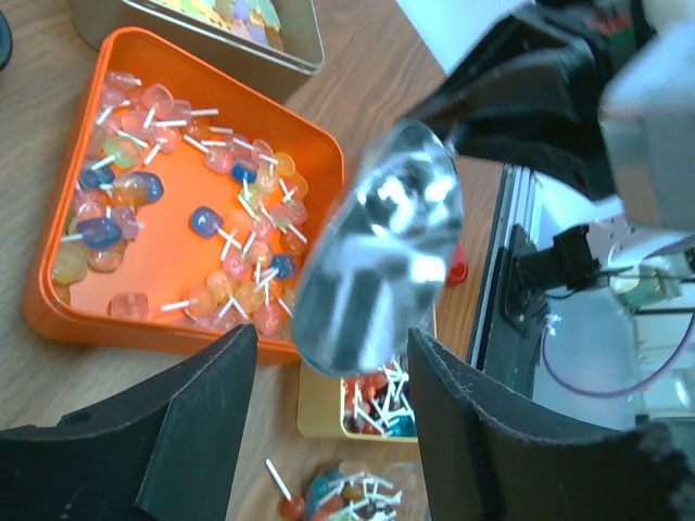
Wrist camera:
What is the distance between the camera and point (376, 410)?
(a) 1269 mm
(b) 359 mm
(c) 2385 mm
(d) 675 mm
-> b
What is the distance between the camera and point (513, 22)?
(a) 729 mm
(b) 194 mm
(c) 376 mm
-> b
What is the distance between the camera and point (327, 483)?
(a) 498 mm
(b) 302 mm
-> b
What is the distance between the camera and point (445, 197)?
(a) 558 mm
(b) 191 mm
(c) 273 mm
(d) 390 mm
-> b
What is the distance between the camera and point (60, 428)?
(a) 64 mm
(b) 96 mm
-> a
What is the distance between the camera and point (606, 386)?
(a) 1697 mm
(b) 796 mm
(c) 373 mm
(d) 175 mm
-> b
